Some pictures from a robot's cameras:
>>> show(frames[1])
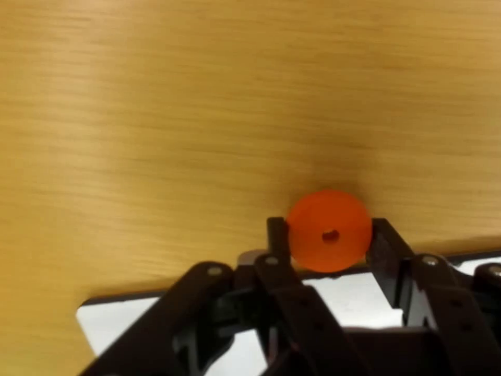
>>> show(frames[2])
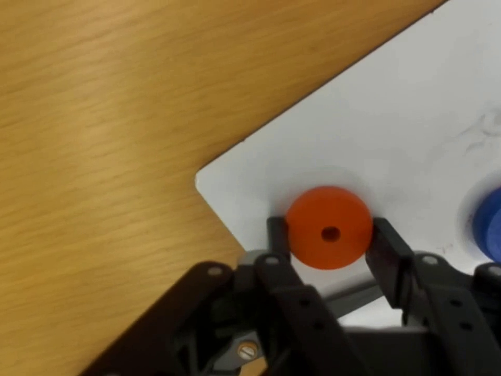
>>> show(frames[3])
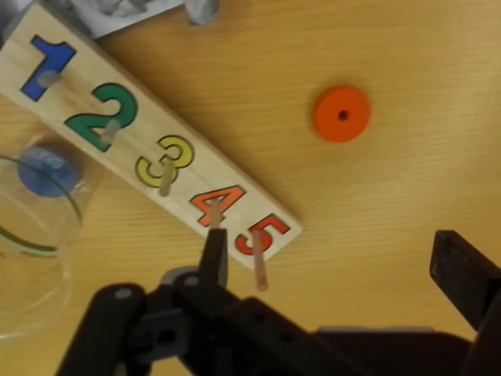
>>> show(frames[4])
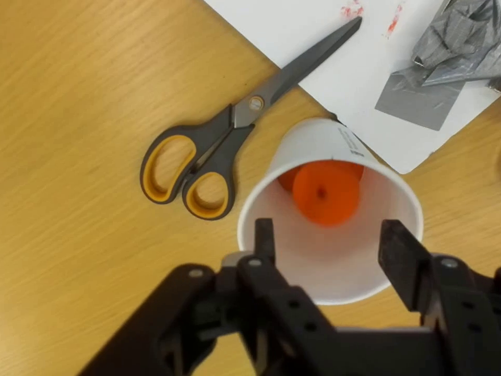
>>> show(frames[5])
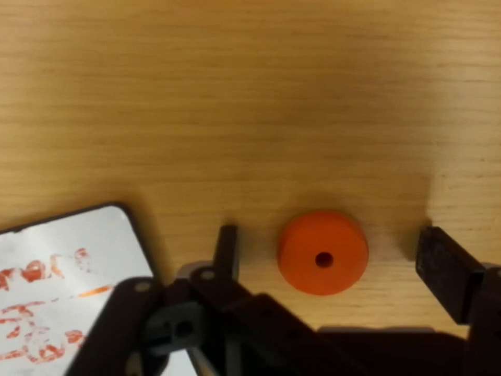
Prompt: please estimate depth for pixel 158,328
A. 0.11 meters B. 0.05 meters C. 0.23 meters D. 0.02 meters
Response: A.

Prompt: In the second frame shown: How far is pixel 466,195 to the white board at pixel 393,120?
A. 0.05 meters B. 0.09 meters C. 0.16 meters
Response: A.

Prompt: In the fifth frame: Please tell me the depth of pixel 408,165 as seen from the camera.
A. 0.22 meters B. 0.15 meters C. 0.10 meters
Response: B.

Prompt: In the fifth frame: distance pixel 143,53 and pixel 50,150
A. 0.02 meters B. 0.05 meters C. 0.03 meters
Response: B.

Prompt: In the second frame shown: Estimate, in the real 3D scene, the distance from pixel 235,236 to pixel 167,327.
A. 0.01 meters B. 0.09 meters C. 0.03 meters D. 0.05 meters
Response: B.

